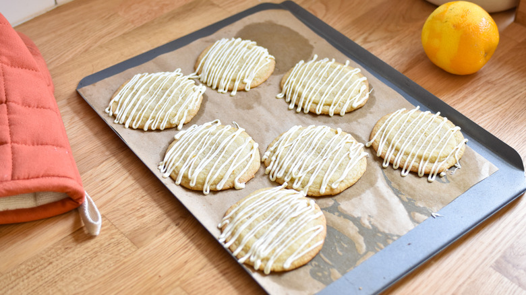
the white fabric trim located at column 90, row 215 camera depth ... 0.588 m
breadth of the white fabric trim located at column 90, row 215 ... 0.015 m
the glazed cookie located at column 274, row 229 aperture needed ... 0.080 m
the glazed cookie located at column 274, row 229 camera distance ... 0.566 m
